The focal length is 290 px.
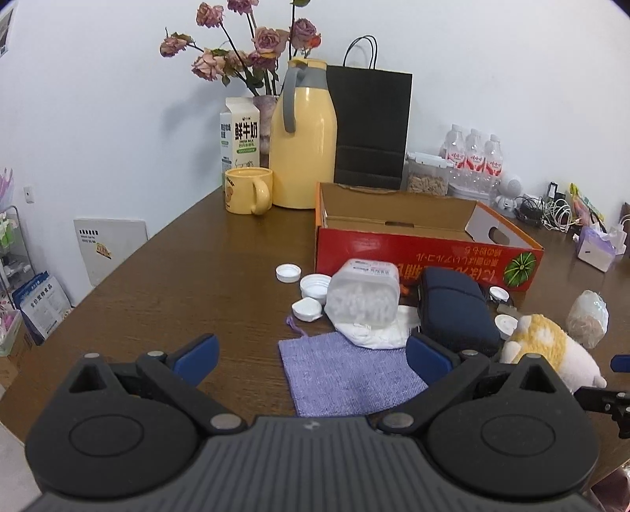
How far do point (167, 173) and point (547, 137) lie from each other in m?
1.25

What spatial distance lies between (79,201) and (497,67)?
1.57 meters

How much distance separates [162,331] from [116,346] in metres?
0.05

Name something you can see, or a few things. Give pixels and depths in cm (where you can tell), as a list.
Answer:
- clear plastic jar (364, 295)
- yellow thermos jug (303, 138): 53.0 cm
- crumpled plastic bag (586, 315)
- red cardboard box (416, 256): 33.3 cm
- yellow-and-white plush toy (547, 351)
- purple cloth (346, 374): 22.4 cm

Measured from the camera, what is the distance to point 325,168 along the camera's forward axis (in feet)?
1.91

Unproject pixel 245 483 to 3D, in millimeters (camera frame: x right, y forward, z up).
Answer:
(-12, 40, -39)

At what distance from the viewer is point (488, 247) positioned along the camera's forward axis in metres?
0.32

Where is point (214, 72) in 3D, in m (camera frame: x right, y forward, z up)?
(-0.209, 0.498, 0.401)

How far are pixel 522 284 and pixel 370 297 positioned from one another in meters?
0.27

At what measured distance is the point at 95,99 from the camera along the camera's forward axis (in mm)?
719

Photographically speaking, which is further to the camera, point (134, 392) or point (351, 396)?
point (351, 396)

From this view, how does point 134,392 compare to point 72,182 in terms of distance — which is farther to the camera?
point 72,182

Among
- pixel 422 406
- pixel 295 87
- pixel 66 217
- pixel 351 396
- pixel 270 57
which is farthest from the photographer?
pixel 66 217

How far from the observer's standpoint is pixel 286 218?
547 mm

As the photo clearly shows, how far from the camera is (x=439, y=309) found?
231 mm

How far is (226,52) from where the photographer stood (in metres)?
0.55

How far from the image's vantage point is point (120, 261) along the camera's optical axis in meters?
1.01

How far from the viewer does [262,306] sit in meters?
0.31
